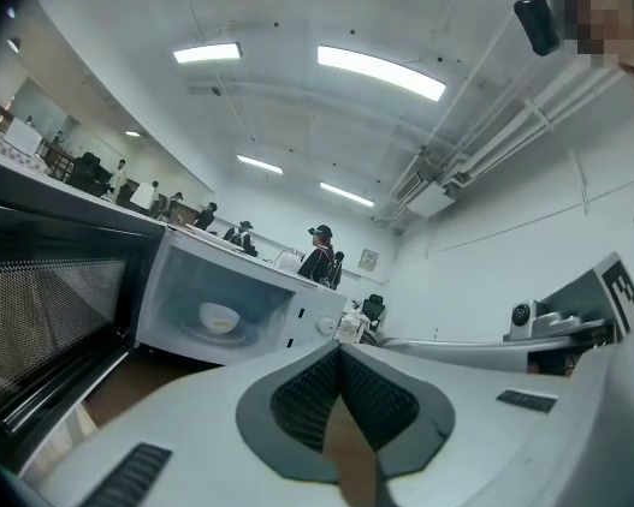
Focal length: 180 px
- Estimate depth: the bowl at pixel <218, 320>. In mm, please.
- 361 mm
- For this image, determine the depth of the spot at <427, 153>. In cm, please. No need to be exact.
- 177 cm
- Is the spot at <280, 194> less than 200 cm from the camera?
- nope
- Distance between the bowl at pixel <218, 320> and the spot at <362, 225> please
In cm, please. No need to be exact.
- 457 cm
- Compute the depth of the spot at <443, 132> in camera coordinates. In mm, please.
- 1901 mm
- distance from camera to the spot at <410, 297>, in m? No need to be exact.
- 2.99 m
